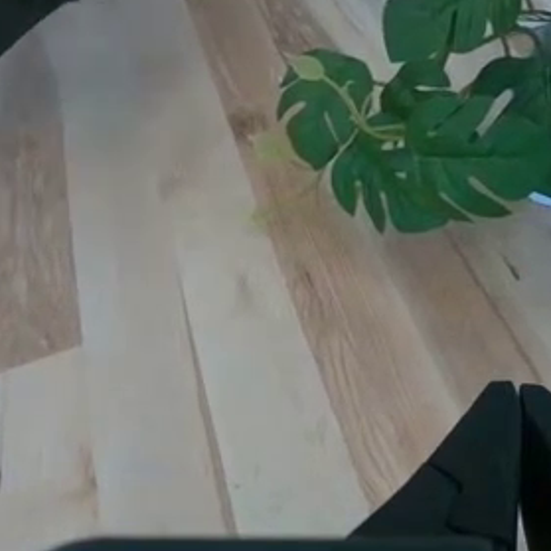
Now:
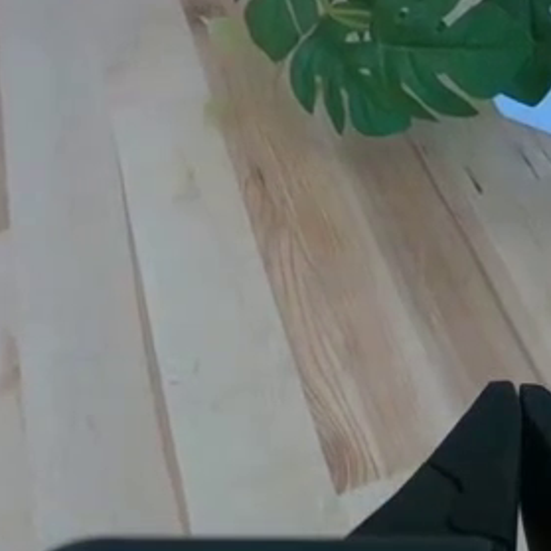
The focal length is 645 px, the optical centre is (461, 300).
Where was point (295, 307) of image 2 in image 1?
[347, 403]
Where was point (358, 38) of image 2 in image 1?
[393, 146]
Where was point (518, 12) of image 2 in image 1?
[542, 116]
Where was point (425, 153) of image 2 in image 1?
[462, 243]
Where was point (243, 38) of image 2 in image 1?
[286, 151]
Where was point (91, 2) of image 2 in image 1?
[147, 126]
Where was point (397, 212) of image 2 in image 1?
[439, 303]
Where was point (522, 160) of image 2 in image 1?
out of view
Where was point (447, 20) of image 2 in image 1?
[478, 131]
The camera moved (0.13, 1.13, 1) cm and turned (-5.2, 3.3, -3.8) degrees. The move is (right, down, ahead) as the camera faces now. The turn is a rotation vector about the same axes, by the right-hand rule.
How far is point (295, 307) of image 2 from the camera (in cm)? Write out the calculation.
In image 1: (347, 403)
Lens distortion: small
Corrected for the turn = (347, 403) rotated by (5.2, -3.3, 3.8) degrees = (305, 336)
Disparity in y = 336 - 307 = 29 px
Pixels from centre = 336 - 300 = 36 px
Depth = (focal length * move down - pixels from centre * move ahead) / disparity = (645 * 1.13 - 36 * 1) / 29 = (728.85 - 36) / 29 = 692.85 / 29 = 23.9 cm
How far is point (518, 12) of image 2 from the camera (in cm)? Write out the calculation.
In image 1: (542, 116)
Lens distortion: small
Corrected for the turn = (542, 116) rotated by (5.2, -3.3, 3.8) degrees = (521, 57)
Disparity in y = 57 - 12 = 45 px
Pixels from centre = 57 - 300 = -243 px
Depth = (focal length * move down - pixels from centre * move ahead) / disparity = (645 * 1.13 - (-243) * 1) / 45 = (728.85 - (-243)) / 45 = 971.85 / 45 = 21.6 cm
